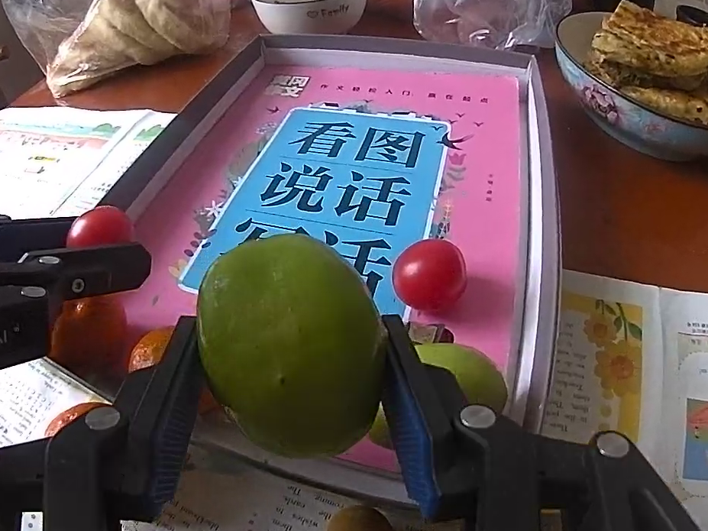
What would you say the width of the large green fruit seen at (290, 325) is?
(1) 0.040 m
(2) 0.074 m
(1)
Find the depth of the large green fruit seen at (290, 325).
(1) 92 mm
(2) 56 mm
(1)
